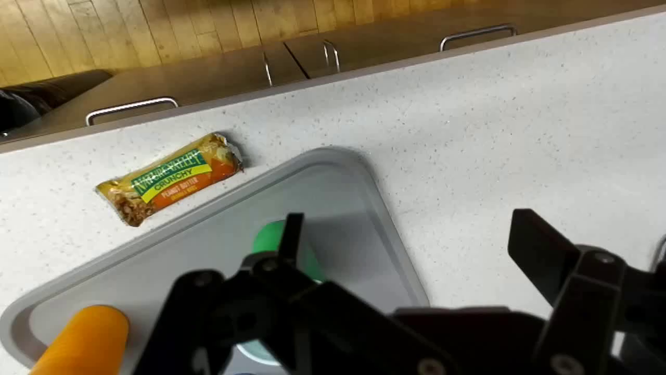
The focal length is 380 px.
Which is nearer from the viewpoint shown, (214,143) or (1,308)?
(214,143)

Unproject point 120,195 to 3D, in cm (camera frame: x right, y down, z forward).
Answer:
(-19.3, 1.1, 34.0)

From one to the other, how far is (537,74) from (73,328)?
532 mm

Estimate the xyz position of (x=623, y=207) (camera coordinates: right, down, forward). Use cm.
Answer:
(37.8, 3.2, 50.1)

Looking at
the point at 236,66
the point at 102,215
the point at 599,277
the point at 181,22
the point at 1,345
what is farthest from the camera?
the point at 181,22

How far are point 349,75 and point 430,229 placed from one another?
0.677 ft

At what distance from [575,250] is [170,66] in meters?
1.076

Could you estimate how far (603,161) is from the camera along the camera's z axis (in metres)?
0.460

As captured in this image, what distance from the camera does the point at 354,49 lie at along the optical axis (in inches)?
30.49

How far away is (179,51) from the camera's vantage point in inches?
43.15

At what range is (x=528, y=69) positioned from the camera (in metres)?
0.389

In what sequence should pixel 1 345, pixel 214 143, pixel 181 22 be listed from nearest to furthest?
pixel 214 143, pixel 1 345, pixel 181 22

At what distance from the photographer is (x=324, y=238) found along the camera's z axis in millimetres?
426

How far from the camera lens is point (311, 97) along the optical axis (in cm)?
35.8

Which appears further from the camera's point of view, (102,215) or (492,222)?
(492,222)

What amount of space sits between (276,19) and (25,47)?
672 millimetres

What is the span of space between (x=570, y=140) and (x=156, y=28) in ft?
3.483

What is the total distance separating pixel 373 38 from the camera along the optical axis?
86.1 centimetres

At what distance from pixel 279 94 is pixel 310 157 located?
66 mm

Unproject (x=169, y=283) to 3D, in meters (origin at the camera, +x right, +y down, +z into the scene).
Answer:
(-0.180, 0.108, 0.410)

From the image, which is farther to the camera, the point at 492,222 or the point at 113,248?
the point at 492,222

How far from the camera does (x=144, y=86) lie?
78.6 cm

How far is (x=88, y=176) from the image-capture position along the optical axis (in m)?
0.348
